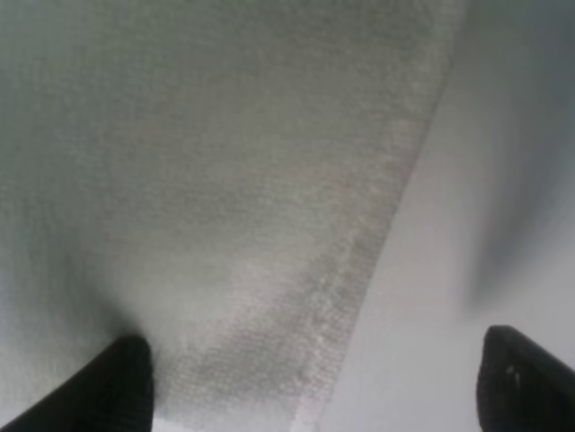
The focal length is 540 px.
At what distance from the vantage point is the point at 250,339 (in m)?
0.12

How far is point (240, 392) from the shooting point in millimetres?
130

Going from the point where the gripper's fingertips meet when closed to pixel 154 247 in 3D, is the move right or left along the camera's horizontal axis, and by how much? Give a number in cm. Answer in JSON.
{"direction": "left", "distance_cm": 3.2}

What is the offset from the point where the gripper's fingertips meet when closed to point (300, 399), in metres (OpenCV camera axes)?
(-0.001, 0.013, 0.009)

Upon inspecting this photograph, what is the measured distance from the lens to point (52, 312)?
11.7 centimetres

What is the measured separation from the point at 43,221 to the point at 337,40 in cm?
6.7

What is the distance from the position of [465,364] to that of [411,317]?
2.0 cm

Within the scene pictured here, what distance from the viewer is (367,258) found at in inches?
4.66

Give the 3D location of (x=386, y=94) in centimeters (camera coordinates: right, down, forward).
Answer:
(1.8, -2.4, 10.5)

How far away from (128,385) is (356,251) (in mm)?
53

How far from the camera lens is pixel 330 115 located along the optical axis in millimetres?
105

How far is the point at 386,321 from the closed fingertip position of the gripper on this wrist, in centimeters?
1.9

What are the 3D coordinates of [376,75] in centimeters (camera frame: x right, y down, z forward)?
(1.6, -2.7, 10.3)

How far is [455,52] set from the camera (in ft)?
0.34

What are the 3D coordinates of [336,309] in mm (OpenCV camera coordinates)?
(10, 20, 123)

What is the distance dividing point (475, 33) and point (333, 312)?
6.5 centimetres

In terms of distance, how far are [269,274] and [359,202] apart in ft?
0.08

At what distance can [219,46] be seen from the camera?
0.10 metres

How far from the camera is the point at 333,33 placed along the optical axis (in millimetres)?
100

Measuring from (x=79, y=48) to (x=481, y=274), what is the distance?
0.310 ft

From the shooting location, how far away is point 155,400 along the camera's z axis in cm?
12.7
